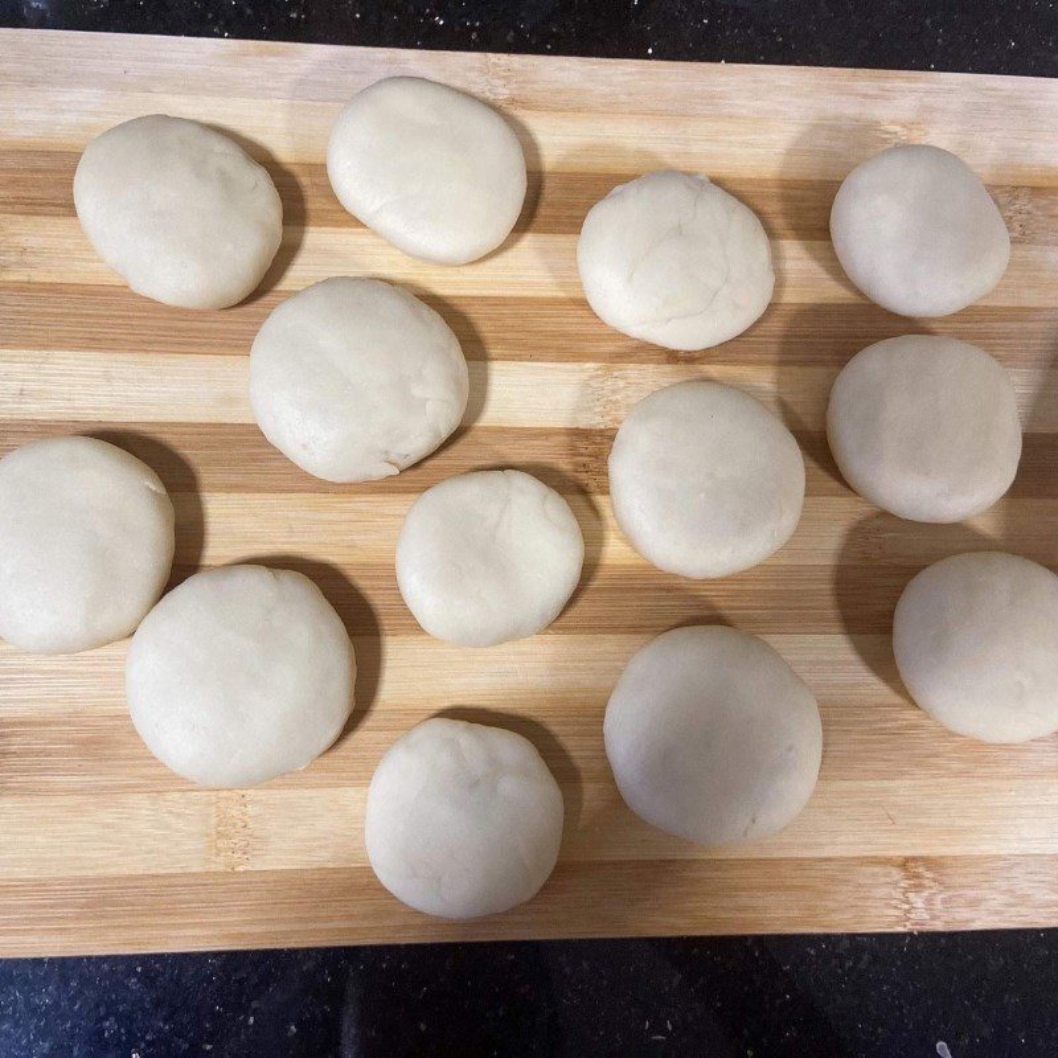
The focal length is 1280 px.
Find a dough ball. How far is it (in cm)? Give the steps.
Position in the image: (241, 675)
Edge pixels: (138, 728), (341, 624)
Size in the image = sqrt((341 - 138)**2 + (728 - 624)**2) = 228 px
Physical size ~ 6.0 cm
Distance = focal length * physical size / size in the image = 1280 * 6.0 / 228 = 33.7 cm
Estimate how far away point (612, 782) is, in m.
0.357
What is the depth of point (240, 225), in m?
0.351
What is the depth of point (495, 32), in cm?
38.9
